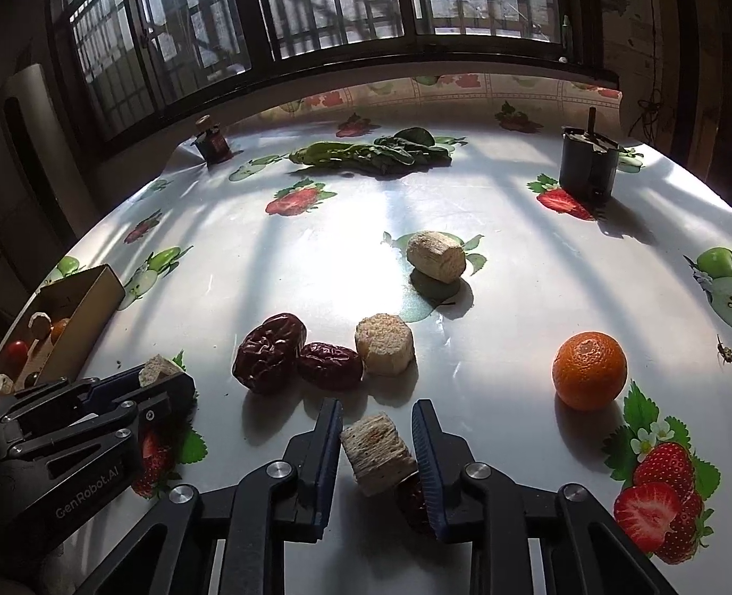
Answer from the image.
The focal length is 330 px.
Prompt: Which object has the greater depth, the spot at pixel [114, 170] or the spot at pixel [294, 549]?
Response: the spot at pixel [114, 170]

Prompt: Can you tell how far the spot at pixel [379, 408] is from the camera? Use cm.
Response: about 14.1 cm

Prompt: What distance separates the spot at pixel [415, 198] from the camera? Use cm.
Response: about 27.8 cm

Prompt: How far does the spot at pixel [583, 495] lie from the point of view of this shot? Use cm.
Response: about 5.5 cm

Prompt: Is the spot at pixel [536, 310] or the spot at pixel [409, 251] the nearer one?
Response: the spot at pixel [536, 310]

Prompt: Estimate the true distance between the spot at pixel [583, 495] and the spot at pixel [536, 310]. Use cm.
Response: about 12.5 cm

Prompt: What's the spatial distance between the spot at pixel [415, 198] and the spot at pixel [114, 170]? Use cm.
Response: about 193.2 cm

